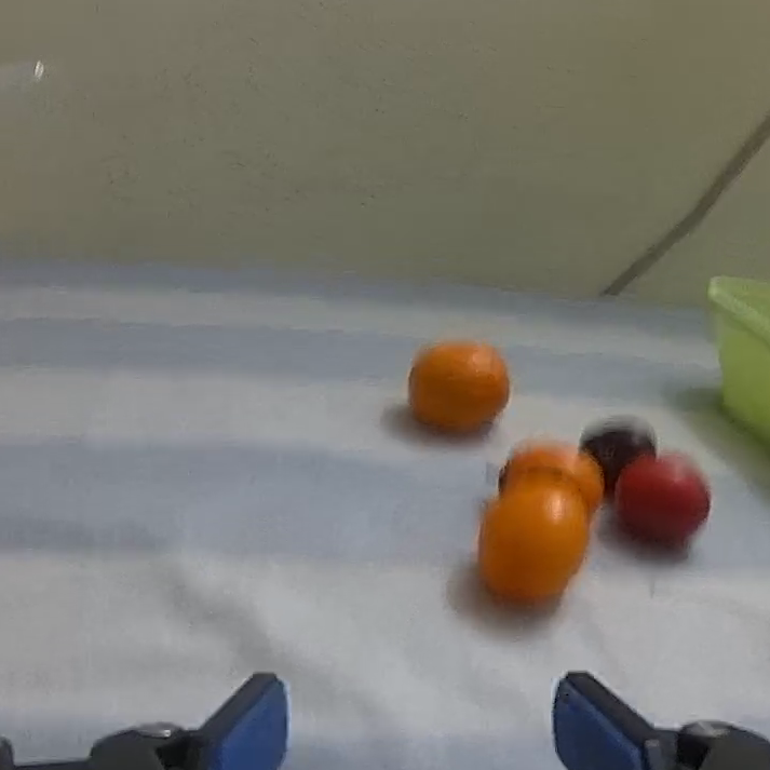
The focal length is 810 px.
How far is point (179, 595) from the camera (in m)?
0.201
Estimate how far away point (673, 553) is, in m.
0.255
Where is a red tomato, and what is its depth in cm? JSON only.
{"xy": [661, 496], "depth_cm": 24.8}
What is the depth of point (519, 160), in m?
0.470
